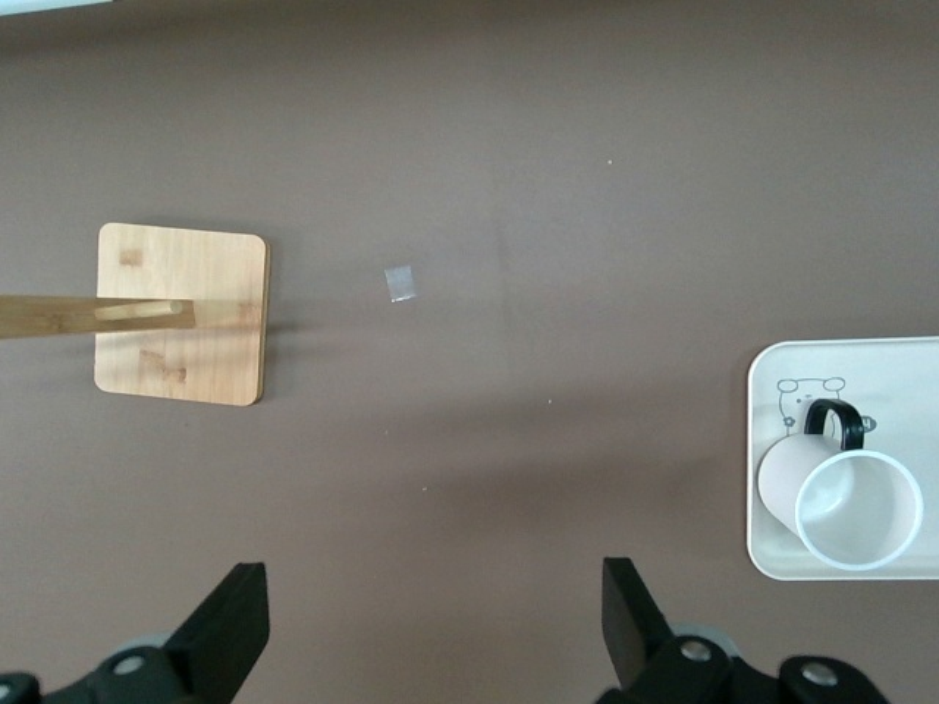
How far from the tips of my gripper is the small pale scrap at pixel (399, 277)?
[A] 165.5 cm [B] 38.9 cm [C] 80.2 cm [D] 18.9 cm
B
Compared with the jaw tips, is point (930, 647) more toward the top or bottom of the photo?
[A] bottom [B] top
A
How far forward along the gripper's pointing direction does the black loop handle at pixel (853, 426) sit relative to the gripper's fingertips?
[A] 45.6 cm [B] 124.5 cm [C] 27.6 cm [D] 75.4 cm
C
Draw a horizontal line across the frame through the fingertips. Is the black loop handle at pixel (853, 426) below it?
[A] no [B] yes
A
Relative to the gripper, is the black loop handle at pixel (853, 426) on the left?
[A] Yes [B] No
B
